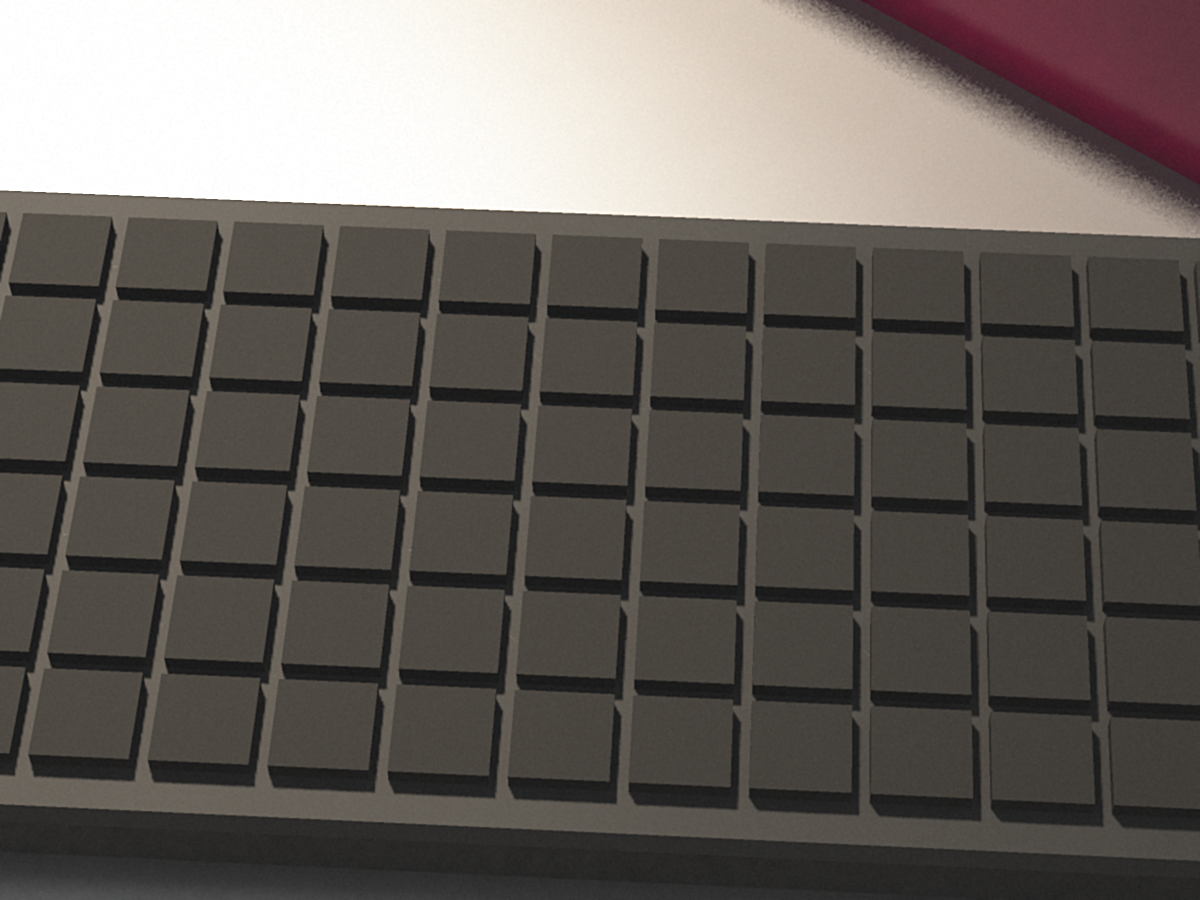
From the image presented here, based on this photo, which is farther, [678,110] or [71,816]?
[678,110]

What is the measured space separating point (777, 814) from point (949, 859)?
0.028m

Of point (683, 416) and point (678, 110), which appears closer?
point (683, 416)

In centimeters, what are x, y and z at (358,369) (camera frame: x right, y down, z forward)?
(-4.2, -1.4, 53.8)

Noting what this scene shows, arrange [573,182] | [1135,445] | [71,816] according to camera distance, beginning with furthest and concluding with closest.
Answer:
1. [573,182]
2. [1135,445]
3. [71,816]

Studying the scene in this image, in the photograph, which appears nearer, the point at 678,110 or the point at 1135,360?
the point at 1135,360

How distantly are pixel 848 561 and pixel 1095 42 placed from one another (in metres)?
0.123

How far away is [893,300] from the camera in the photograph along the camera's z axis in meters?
0.547

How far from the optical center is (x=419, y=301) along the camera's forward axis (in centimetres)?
54.8

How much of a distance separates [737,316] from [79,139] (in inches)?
5.34

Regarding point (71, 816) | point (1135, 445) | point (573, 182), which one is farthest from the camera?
point (573, 182)

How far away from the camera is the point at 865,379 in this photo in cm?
54.1

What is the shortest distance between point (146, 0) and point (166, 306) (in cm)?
9.3

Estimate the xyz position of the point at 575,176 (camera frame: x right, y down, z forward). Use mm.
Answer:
(-5, -51, 586)

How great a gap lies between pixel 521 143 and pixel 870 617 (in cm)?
13.1

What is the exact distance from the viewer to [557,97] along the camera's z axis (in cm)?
59.8

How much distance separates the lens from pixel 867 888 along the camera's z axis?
0.494 m

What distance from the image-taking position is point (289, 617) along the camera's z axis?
50.8cm

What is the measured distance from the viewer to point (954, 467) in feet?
1.725

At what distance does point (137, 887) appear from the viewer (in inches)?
19.63

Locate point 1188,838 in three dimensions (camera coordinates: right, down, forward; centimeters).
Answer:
(9.2, 6.1, 48.8)

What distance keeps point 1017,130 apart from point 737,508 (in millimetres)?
115

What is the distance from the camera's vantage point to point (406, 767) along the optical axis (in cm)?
49.2
